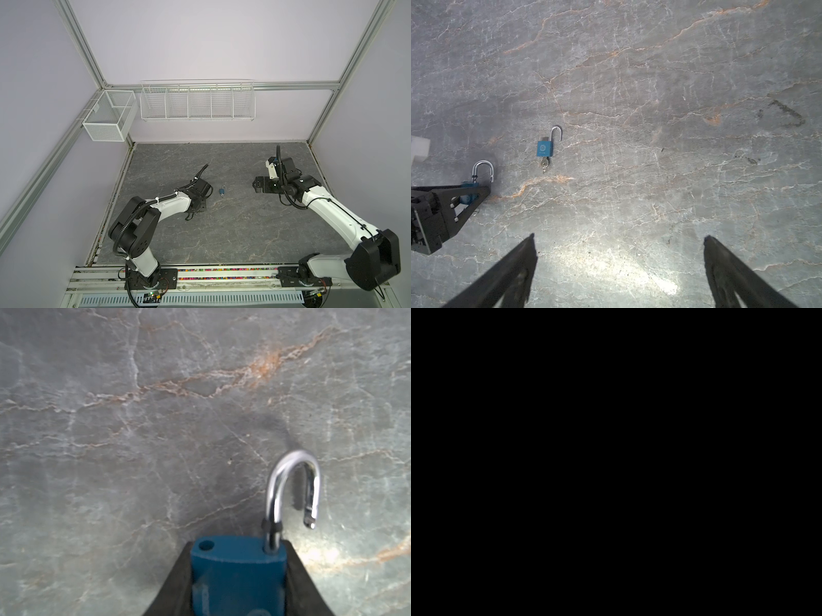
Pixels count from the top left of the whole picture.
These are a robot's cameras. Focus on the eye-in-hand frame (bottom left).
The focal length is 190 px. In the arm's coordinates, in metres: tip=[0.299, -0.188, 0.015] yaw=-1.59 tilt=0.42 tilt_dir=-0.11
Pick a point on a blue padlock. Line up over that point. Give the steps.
Blue padlock: pixel (237, 572)
Going straight down, the gripper lands at: (232, 556)
Error right in the picture ≈ 0.002 m
Error up in the picture ≈ 0.009 m, after correcting for the viewing angle (in raw pixels, the point is below the landing spot)
Picture right, in the arm's axes = (cos(yaw), sin(yaw)) = (cos(-1.59), sin(-1.59)) = (-0.019, -1.000)
Picture up, in the arm's axes = (-sin(yaw), cos(yaw)) = (1.000, -0.019)
Move = error right × picture right + error up × picture up = 0.002 × (-0.019, -1.000) + 0.009 × (1.000, -0.019) = (0.009, -0.002) m
Goal = tip + move = (0.299, -0.188) + (0.009, -0.002) = (0.308, -0.190) m
Distance to move = √(0.009² + (-0.002)²) = 0.009 m
Already lined up (within 0.02 m)? 0.009 < 0.02, so yes
